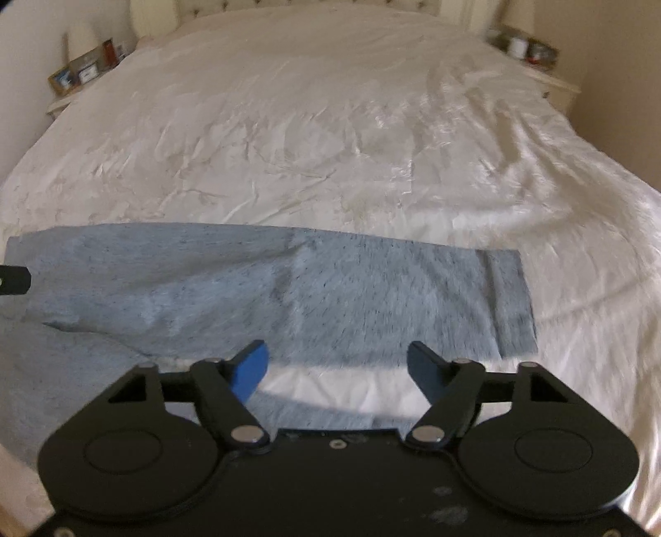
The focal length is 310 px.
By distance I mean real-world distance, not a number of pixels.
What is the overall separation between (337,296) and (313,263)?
45mm

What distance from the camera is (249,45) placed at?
0.737 metres

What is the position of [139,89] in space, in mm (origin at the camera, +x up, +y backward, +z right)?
(554, -618, -571)

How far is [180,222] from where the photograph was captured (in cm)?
35.1

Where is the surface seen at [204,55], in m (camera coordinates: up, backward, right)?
(0.721, -0.714, -0.421)

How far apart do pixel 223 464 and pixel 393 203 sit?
35.2cm

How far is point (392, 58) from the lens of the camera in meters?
0.669

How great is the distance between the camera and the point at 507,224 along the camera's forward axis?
1.130ft

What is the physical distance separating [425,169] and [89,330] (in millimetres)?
484

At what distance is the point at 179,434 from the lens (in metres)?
0.054

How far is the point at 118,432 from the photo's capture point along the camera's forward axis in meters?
0.049

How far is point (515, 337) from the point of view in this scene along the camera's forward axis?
10.65 inches

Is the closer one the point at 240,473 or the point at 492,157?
the point at 240,473

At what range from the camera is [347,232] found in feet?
1.113

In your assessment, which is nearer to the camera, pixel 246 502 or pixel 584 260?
pixel 246 502

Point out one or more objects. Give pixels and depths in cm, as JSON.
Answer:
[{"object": "pants", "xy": [330, 289], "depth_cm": 30.2}, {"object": "wrinkled white bedcover", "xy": [330, 123], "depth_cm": 46.8}]

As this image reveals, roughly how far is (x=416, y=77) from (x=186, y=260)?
65.1cm
